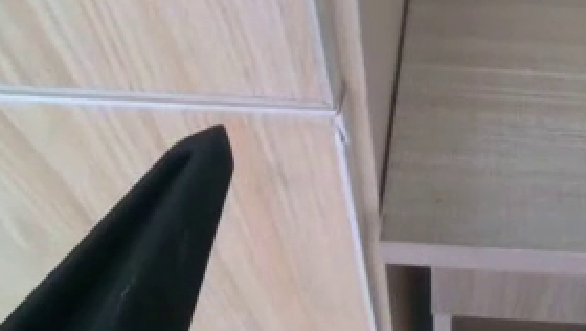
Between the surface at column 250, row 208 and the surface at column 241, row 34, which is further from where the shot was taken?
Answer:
The surface at column 250, row 208
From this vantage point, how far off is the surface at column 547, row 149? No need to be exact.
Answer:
395mm
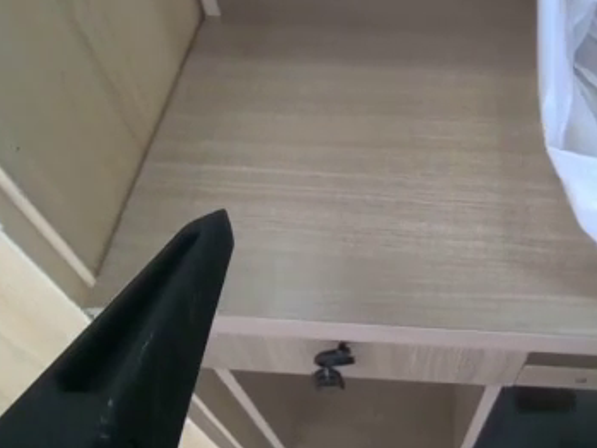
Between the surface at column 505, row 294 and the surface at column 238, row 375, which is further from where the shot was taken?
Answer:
The surface at column 238, row 375
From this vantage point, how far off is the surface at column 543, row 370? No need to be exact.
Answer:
439mm
